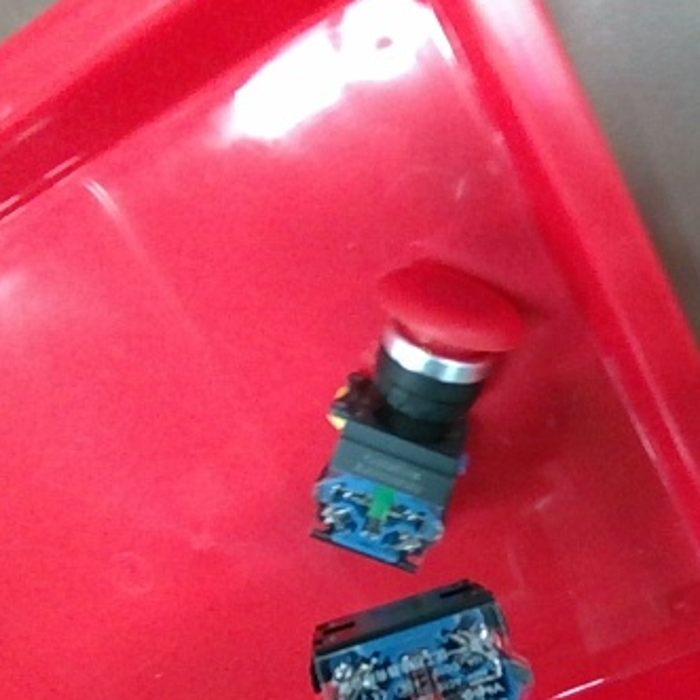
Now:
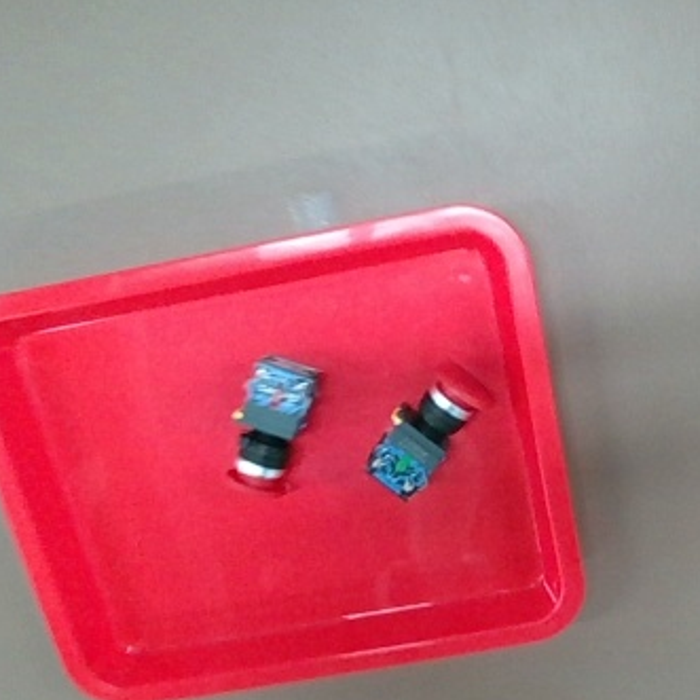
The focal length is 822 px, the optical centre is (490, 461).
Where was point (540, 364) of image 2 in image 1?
[613, 203]
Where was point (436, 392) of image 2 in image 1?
[397, 341]
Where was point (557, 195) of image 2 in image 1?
out of view
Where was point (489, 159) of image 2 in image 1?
out of view
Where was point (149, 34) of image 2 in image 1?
out of view
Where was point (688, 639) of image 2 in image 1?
out of view
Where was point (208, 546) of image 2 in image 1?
[130, 697]
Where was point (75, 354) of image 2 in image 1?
out of view
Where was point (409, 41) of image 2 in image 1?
out of view
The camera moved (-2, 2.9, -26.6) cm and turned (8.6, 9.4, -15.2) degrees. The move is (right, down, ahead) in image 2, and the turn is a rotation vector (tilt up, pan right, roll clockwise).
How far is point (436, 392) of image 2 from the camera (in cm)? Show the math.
Same point in image 1: (397, 341)
Lens distortion: small
With the camera's turn undone = (397, 341) rotated by (-8.6, -9.4, 15.2) degrees = (280, 424)
Shift in x = 280 - 436 = -156 px
Pixels from centre = 280 - 490 = -210 px
Depth = (focal length · move right - pixels from centre · move ahead) / shift = (822 · (-2) - (-210) · (-26.6)) / (-156) = (-1644 - 5586) / (-156) = -7230 / (-156) = 46.3 cm
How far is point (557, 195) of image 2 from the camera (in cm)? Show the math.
Same point in image 1: out of view, so can't triangulate
Depth by eye ≈ 46.3 cm
